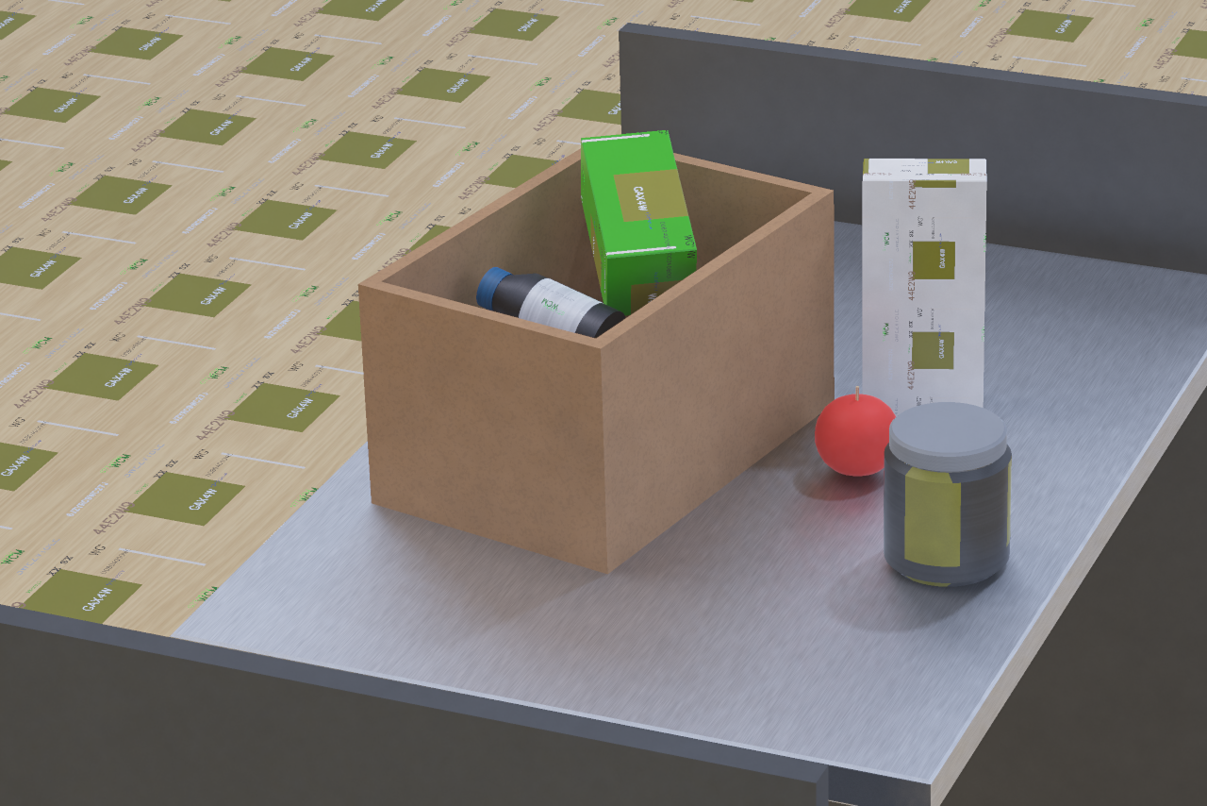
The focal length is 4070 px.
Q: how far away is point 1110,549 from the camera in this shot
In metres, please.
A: about 3.34 m
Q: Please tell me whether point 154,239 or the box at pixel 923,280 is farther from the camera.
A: point 154,239
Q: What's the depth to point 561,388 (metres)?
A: about 2.72 m
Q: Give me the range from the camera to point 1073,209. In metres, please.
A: about 3.22 m
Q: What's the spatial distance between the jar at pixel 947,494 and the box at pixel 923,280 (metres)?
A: about 0.26 m
